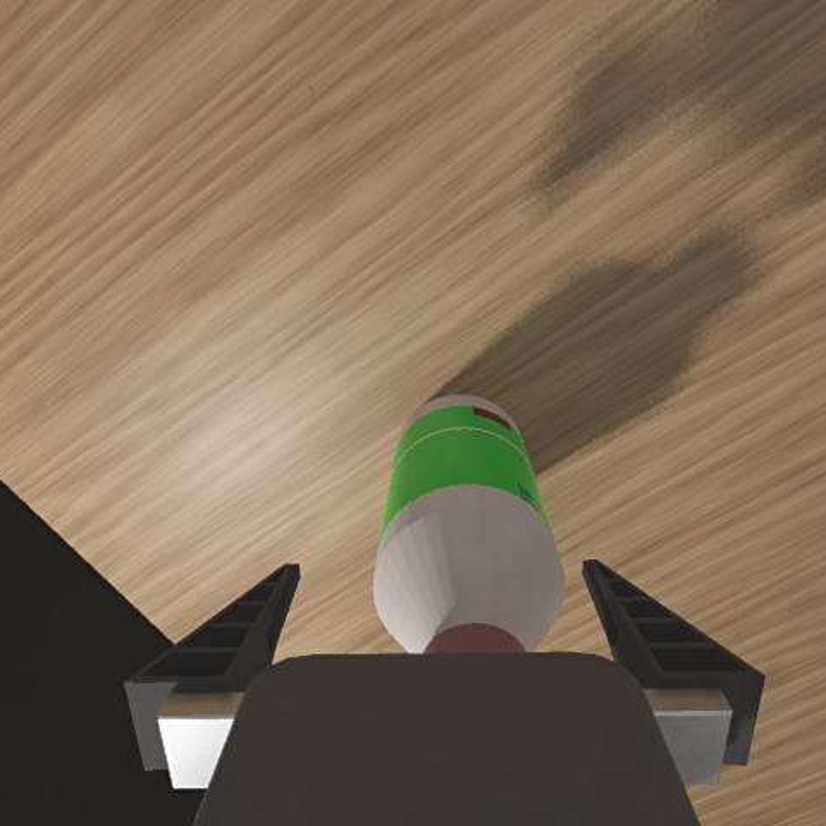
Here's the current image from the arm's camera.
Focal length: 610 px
Question: Should the hand be moved left or right to match up with the spot at (267, 176)?
Answer: In this image, the spot at (267, 176) sits on the gripper's left.

Question: Is the bottle beyond where the jaws end up after a 50 mm advance along their pointing direction? True or false?
Answer: False

Question: Are the gripper fingertips closer than 500 mm to the spot at (300, 61)? True or false?
Answer: True

Question: Is the spot at (302, 245) within 40 mm of the gripper's line of approach? True or false?
Answer: False

Question: By how much, and which way, is the bottle off to the side of the gripper?
Answer: Taken left-right from the claw, the bottle is located 8 mm right.

Question: In the approach direction, what's the distance between the fingertips and the spot at (302, 245)?
Answer: To be level with the spot at (302, 245), the gripper must still advance 133 mm.

